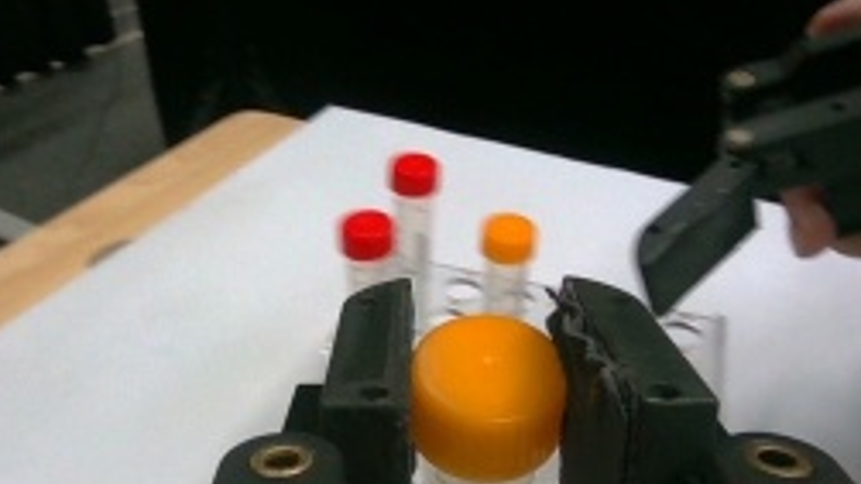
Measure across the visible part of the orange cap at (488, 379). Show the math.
True span ≈ 2.2 cm
Edge pixels: (488, 317), (488, 482)
Span in pixels = 482 - 317 = 165 px
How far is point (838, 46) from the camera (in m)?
0.197
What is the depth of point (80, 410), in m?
0.372
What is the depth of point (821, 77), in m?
0.200
